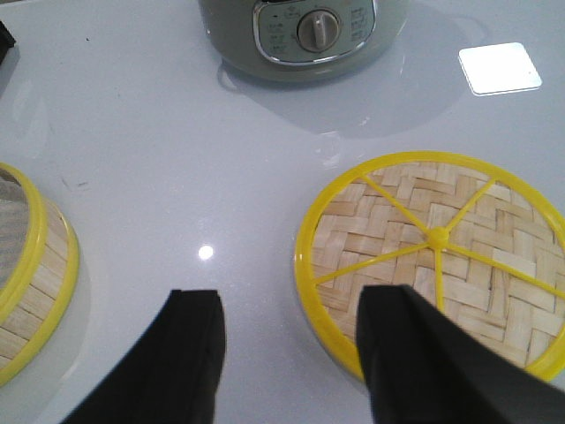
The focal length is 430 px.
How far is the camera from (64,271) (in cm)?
38.5

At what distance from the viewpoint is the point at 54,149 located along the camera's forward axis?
506mm

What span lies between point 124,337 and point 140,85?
325 millimetres

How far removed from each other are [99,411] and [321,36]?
413 mm

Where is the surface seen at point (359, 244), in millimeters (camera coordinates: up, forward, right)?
(-34, 352, 65)

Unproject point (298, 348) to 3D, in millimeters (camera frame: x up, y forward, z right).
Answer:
(-115, 342, 15)

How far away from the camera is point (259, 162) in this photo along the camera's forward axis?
45.6 cm

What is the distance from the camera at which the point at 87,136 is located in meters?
0.512

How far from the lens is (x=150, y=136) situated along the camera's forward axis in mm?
498

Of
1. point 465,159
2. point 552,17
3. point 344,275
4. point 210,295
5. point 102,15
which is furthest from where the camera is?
point 102,15

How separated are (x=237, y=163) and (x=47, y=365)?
248mm

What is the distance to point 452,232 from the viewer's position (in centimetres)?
33.9

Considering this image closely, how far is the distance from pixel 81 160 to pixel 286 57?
253 mm

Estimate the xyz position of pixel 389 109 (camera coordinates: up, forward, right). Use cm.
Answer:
(10.0, 47.5, 12.0)

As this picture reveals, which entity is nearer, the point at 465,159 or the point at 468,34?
the point at 465,159

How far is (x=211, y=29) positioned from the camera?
0.492 metres

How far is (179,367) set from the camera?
7.6 centimetres

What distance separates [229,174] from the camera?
0.452 m

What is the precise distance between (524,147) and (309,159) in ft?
0.682

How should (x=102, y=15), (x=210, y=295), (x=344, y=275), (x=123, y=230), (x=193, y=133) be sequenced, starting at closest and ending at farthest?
(x=210, y=295) → (x=344, y=275) → (x=123, y=230) → (x=193, y=133) → (x=102, y=15)

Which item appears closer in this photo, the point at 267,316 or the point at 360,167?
the point at 267,316

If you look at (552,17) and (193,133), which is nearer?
(193,133)

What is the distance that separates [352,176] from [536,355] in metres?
0.198
